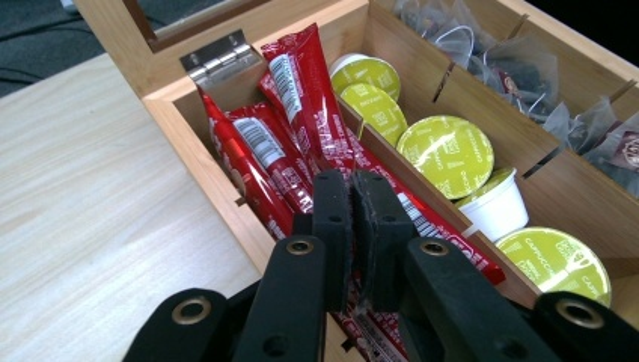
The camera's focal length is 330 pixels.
For this photo, is the red sachets @ (302, 98) or the metal hinge @ (214, 56) closer to the camera?
A) the metal hinge
B) the red sachets
=> B) the red sachets
depth from camera for the point at (175, 211)
A) 0.05 meters
B) 0.11 meters
C) 0.22 meters
=> C) 0.22 meters
Which is farther away in this picture, the point at (136, 58) or the point at (116, 282)?
A) the point at (136, 58)
B) the point at (116, 282)
=> B) the point at (116, 282)
Estimate the true distance between the metal hinge @ (214, 56) and the red sachets @ (302, 98).
A) 0.07 meters
B) 0.05 meters
C) 0.03 meters
=> A) 0.07 meters
Please report the distance between the lens and the point at (184, 52).
A) 0.10 meters
B) 0.17 meters
=> B) 0.17 meters
Is the point at (345, 257) set back farther from the camera than the point at (272, 309)?
A) Yes
B) No
=> A) Yes
How far away does the point at (86, 131) sit from the point where this was shot?
A) 0.14 meters
B) 0.24 meters
=> B) 0.24 meters
